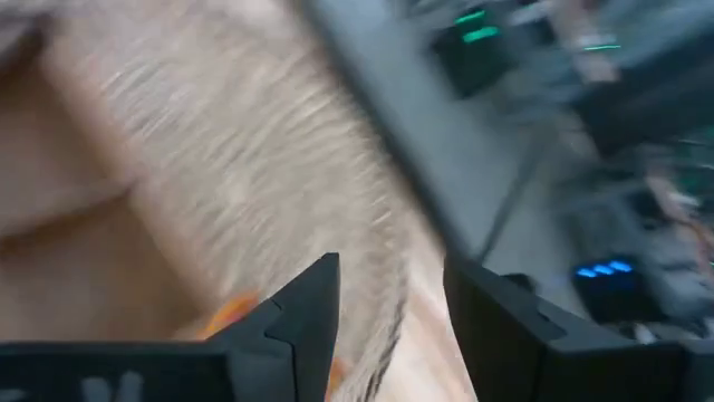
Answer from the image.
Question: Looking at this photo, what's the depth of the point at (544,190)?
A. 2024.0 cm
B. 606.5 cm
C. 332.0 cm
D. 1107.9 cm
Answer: C

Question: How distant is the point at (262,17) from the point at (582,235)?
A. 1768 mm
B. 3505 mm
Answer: B

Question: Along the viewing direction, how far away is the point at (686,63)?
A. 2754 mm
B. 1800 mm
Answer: A

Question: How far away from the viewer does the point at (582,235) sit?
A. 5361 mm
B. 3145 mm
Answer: B

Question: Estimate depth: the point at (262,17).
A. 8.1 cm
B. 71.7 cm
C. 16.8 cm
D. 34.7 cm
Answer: D

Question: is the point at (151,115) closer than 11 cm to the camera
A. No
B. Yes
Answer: A

